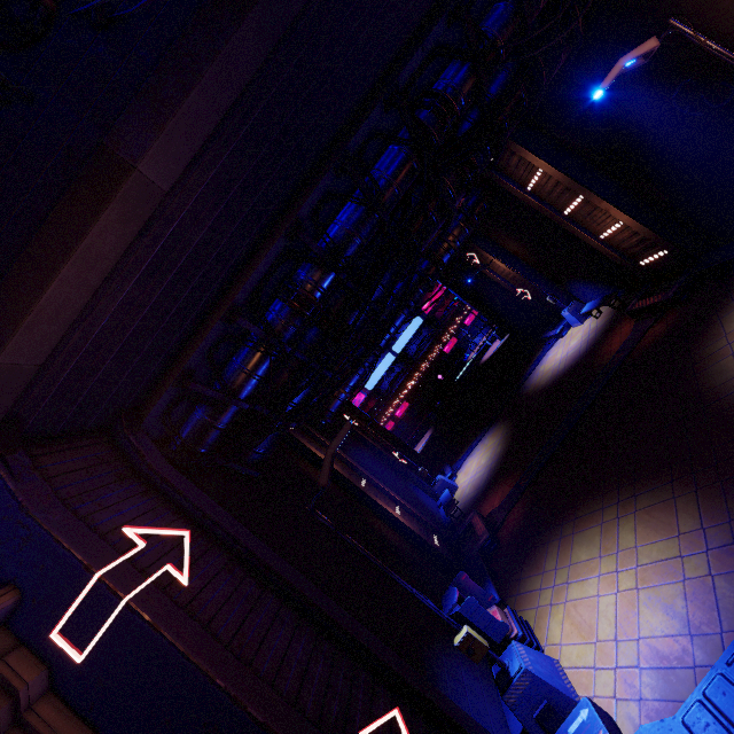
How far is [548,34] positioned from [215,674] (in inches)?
524

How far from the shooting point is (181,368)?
22.1 ft

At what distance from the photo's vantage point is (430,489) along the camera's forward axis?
67.7 ft

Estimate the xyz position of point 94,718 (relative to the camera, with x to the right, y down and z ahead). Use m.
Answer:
(-2.93, 3.79, 3.95)

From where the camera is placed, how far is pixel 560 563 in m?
8.98

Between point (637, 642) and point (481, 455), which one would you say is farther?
point (481, 455)

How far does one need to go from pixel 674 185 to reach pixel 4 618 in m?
17.1

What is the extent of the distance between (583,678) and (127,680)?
7.30 m

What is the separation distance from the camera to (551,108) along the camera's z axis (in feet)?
37.8

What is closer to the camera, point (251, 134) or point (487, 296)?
point (251, 134)

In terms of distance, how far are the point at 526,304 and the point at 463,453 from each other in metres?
11.7

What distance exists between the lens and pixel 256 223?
6.18 metres

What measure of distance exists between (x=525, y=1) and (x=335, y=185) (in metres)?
5.30

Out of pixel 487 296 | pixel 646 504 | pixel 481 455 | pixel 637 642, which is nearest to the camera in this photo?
pixel 637 642

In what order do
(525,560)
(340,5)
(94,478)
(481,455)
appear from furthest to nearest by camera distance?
(481,455) → (525,560) → (94,478) → (340,5)

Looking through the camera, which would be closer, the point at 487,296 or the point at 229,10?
the point at 229,10

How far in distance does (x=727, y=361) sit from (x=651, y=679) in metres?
6.98

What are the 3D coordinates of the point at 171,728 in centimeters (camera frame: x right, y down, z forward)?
(-207, 382, 388)

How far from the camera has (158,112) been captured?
378cm

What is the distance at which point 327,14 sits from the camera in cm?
466

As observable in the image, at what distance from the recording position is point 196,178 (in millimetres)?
4559

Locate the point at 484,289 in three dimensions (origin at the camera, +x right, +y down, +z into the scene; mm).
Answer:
(9269, -6104, 28938)

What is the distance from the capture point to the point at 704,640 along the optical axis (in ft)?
17.5
